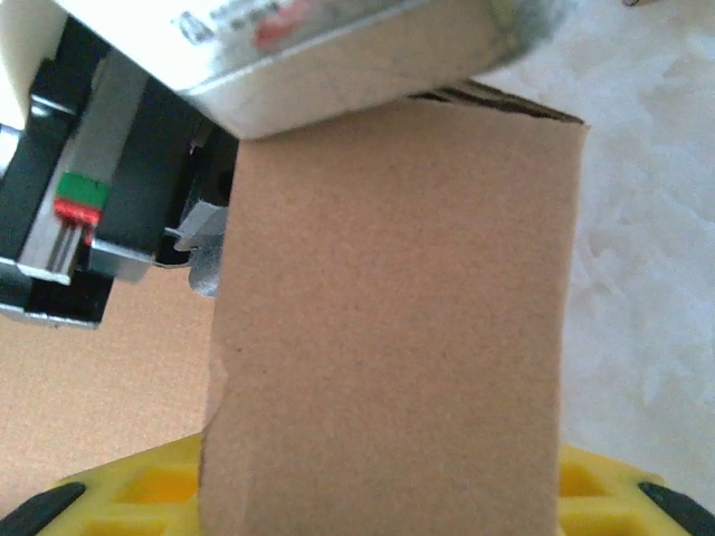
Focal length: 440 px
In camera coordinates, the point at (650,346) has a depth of 20.0cm.
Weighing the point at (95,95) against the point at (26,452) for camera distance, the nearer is the point at (95,95).
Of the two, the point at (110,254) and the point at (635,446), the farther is the point at (635,446).
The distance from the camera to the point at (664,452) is 19.2cm.
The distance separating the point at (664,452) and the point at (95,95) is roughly 24.1cm.
